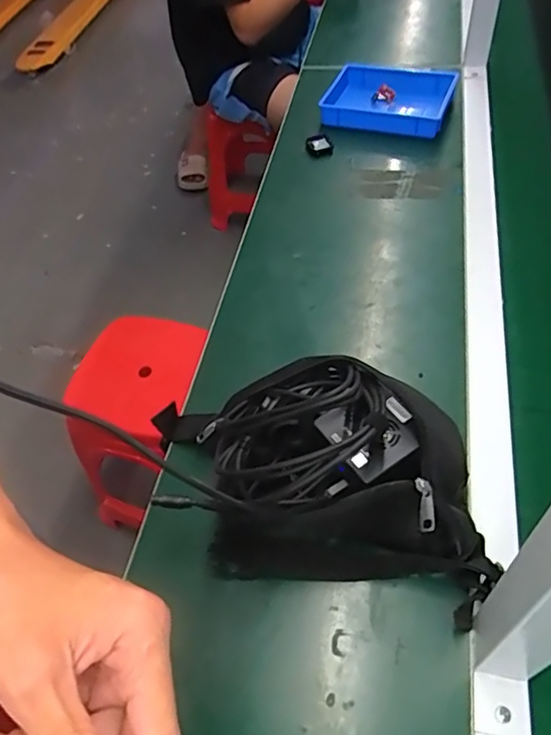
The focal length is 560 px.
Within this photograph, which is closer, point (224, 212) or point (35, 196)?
point (224, 212)

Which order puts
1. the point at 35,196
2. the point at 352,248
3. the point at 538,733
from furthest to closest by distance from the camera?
the point at 35,196 → the point at 352,248 → the point at 538,733

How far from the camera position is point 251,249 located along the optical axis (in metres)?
0.760

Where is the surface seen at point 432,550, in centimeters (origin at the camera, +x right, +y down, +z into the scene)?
(12.7, 14.7, 45.4)

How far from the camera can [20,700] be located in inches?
8.23

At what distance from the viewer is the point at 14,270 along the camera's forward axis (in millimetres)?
1793

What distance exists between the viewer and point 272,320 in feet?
2.193

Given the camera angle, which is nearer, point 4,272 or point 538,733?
point 538,733

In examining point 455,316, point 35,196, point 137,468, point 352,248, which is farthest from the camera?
point 35,196

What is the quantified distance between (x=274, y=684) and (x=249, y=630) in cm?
4.5

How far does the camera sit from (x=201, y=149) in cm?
199.3

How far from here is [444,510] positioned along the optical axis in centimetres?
44.8

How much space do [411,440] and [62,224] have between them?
1777 mm

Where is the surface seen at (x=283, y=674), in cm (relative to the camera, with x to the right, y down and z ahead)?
(0.7, 24.4, 45.0)

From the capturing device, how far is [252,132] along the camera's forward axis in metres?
1.741

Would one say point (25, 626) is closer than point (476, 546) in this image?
Yes

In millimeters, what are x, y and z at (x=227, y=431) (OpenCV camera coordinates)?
(-42, 55, 490)

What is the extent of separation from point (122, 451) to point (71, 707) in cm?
81.0

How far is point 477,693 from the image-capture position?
16.72 inches

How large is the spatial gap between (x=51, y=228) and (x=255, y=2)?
1.035 metres

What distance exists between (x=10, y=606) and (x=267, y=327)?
1.531ft

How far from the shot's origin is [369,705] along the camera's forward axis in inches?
16.77

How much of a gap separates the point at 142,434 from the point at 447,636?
2.253 ft
